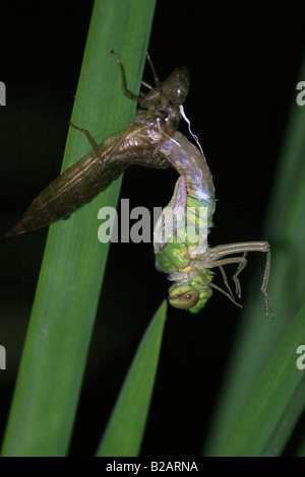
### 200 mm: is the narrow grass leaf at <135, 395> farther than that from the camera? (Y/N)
N

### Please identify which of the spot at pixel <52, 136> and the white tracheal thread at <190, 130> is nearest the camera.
The white tracheal thread at <190, 130>, it seems.

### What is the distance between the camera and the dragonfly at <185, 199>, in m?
The dragonfly at <185, 199> sits about 0.145 m away.

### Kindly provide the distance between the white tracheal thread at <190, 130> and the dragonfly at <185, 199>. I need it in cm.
Somewhere around 1.3 cm.

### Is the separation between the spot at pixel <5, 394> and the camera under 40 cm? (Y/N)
Y

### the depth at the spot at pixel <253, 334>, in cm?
15.3 cm, roughly.

